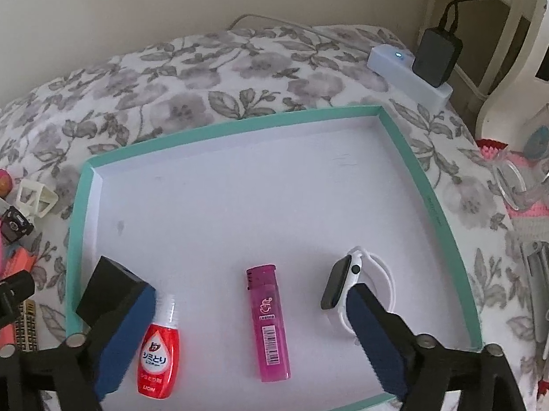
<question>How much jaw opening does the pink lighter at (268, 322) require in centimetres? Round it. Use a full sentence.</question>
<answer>For the pink lighter at (268, 322), the width is 2 centimeters.</answer>
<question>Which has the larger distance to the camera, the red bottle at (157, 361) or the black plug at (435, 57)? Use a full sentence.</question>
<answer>Between the red bottle at (157, 361) and the black plug at (435, 57), the more distant from the lens is the black plug.</answer>
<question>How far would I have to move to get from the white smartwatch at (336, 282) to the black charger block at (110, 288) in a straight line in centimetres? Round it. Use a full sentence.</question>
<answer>A straight line from the white smartwatch at (336, 282) to the black charger block at (110, 288) would be 15 centimeters long.</answer>
